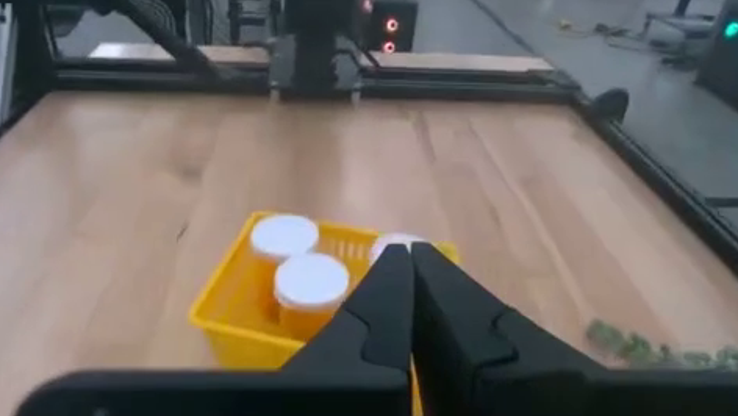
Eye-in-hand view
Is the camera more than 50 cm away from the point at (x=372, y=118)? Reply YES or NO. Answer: YES
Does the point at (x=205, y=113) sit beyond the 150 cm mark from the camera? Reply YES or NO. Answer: NO
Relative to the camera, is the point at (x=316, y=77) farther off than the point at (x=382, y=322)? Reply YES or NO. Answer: YES
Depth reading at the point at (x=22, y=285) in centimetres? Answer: about 37.4 cm
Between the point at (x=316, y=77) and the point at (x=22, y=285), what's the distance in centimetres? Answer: about 41.8 cm
